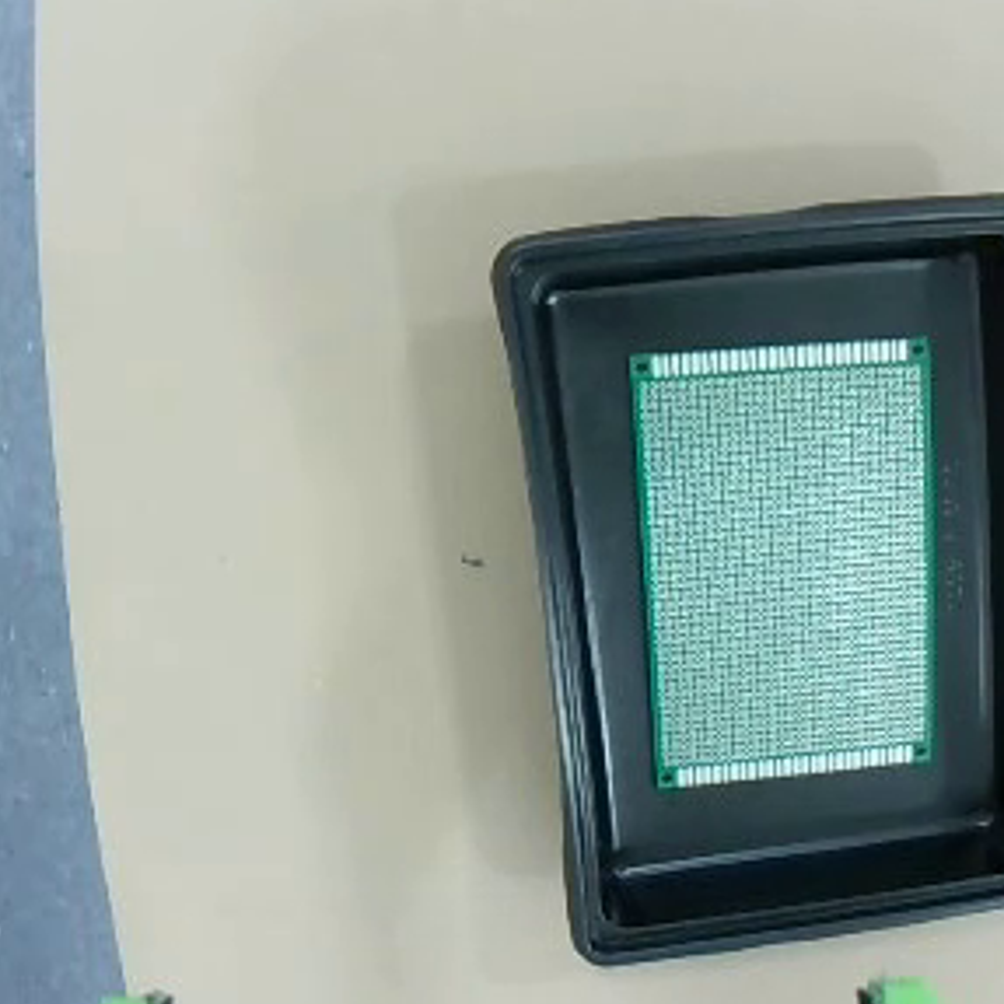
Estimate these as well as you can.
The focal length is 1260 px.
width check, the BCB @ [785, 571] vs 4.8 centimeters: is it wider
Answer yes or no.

yes

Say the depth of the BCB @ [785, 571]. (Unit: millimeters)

330 millimeters

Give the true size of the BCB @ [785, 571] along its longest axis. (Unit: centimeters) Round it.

12 centimeters

